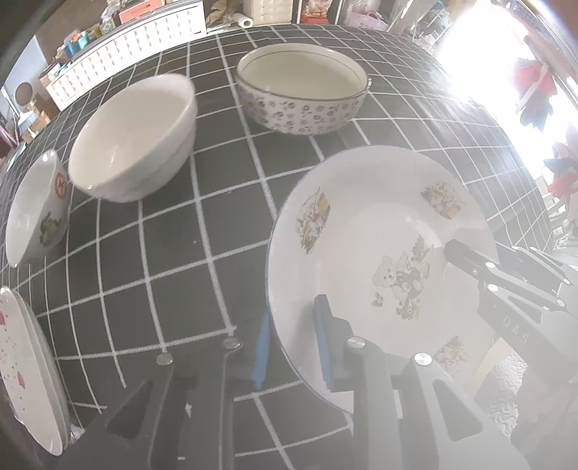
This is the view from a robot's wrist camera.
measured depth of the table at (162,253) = 13.8 centimeters.
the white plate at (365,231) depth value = 14.1 centimeters.
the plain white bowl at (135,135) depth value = 13.9 centimeters.
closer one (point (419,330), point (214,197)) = Point (419,330).
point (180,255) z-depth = 13.9 centimeters.
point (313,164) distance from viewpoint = 16.7 centimeters.
